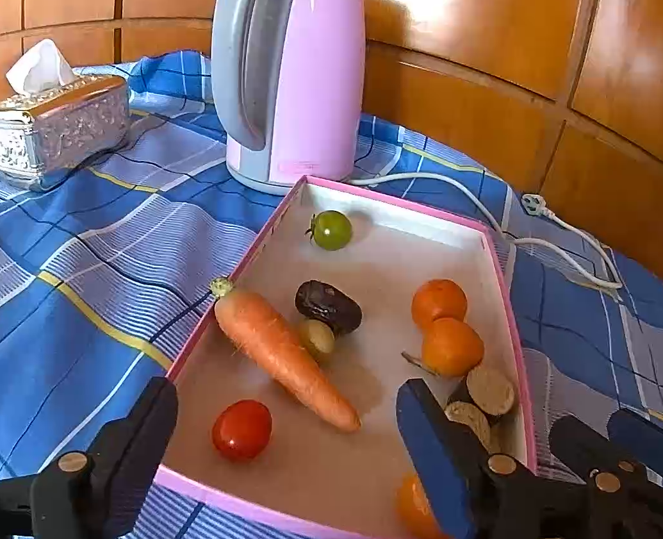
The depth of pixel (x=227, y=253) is 29.3 cm.
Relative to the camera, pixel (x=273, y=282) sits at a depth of 26.8 cm.
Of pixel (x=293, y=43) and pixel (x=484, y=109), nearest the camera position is pixel (x=293, y=43).
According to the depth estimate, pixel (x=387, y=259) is 32.4 cm from the camera.
